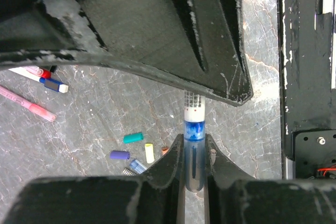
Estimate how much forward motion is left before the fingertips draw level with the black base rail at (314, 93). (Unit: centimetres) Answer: 11.6
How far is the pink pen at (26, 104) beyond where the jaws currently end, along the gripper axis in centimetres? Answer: 13.3
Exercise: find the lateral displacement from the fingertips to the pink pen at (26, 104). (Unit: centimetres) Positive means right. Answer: -26.8
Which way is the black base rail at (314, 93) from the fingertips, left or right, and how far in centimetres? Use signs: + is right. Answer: 16.5
